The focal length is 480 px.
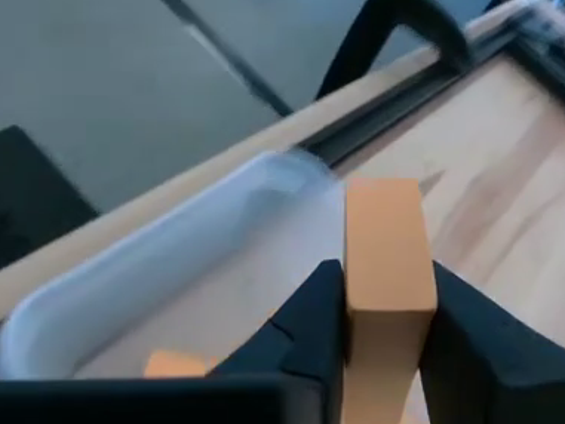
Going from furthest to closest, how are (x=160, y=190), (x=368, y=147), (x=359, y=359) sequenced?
(x=368, y=147) → (x=160, y=190) → (x=359, y=359)

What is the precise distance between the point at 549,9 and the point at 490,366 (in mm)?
533

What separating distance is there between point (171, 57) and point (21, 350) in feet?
4.95

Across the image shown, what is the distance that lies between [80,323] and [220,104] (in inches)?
53.70

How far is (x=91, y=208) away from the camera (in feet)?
1.76

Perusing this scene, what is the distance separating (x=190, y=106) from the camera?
4.731 ft

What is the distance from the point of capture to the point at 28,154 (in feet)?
1.79

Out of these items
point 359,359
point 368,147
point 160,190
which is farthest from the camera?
point 368,147

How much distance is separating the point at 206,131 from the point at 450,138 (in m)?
1.13

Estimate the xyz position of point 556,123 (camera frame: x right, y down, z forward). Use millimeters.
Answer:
(238, -77, 394)

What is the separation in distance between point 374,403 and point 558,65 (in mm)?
423

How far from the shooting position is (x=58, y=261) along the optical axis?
0.21 metres

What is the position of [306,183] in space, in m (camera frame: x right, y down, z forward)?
(0.011, -0.013, 0.211)

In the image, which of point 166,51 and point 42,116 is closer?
point 42,116

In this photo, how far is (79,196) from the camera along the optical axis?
1.766 feet

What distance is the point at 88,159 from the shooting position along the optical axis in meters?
1.24

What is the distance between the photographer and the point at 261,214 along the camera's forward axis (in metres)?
0.23

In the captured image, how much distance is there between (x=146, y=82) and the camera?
144.1 cm

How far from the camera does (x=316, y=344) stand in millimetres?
68

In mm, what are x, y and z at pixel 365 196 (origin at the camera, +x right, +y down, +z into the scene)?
(17, -3, 96)

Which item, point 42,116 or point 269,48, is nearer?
point 42,116

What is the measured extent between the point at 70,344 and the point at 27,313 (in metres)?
0.04

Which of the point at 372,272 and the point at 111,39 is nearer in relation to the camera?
the point at 372,272
